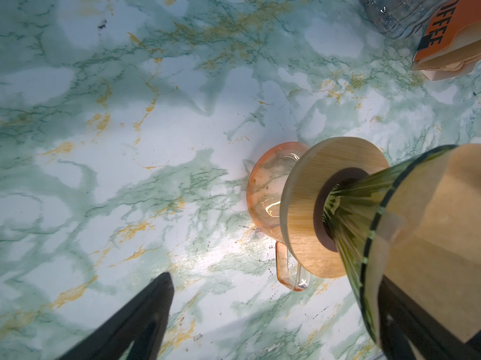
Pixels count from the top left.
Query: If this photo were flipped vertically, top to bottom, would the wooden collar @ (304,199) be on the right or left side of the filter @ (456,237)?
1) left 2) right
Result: 1
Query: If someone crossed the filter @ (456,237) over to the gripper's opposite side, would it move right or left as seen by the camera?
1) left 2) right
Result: 1
